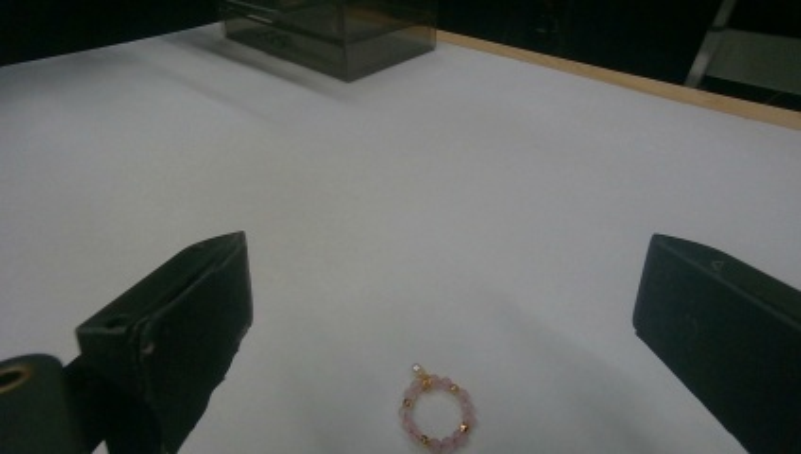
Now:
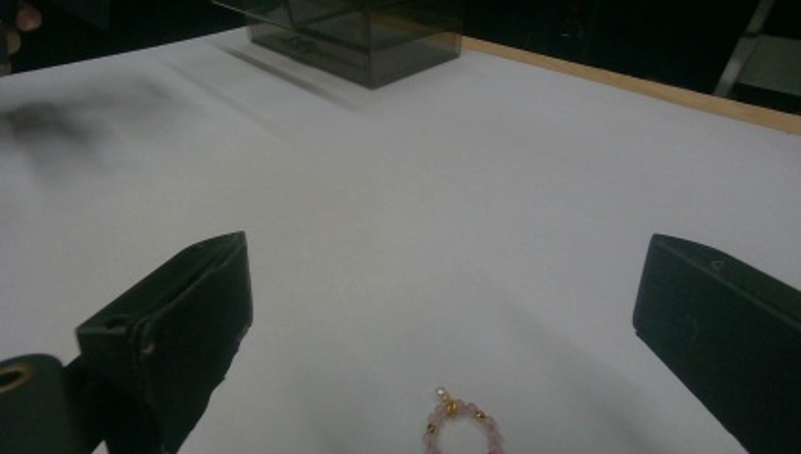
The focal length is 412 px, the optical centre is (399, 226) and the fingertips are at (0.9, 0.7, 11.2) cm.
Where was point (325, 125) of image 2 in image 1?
[303, 118]
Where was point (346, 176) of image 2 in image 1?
[325, 168]
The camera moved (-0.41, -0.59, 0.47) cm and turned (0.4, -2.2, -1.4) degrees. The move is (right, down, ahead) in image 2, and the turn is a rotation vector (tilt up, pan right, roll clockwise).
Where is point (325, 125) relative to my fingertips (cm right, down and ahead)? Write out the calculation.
In image 1: (303, 118)
Lens distortion: small
With the camera's turn undone = (303, 118) rotated by (-0.4, 2.2, 1.4) degrees = (322, 120)
Disparity in y = 120 - 125 = -5 px, too small to triangulate
Depth ≈ 33.1 cm
Right of the camera = (x - centre x) · depth / focal length = (325 - 399) · 33.1 / 412 = -5.9 cm
Down from the camera = (y - centre y) · depth / focal length = (125 - 226) · 33.1 / 412 = -8.1 cm
Offset = (right, down, depth) - fingertips = (-5.9, -8.1, 33.1) - (0.9, 0.7, 11.2) = (-6.8, -8.8, 21.9) cm
If I closed now, would that point be between the fingertips? no
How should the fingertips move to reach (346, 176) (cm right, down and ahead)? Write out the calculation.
In image 1: (325, 168)
Lens distortion: small
With the camera's turn undone = (325, 168) rotated by (-0.4, 2.2, 1.4) degrees = (343, 170)
Disparity in y = 170 - 176 = -6 px, too small to triangulate
Depth ≈ 27.2 cm
Right of the camera = (x - centre x) · depth / focal length = (346 - 399) · 27.2 / 412 = -3.5 cm
Down from the camera = (y - centre y) · depth / focal length = (176 - 226) · 27.2 / 412 = -3.3 cm
Offset = (right, down, depth) - fingertips = (-3.5, -3.3, 27.2) - (0.9, 0.7, 11.2) = (-4.4, -4.0, 16.0) cm
If I closed now, would that point be between the fingertips? no
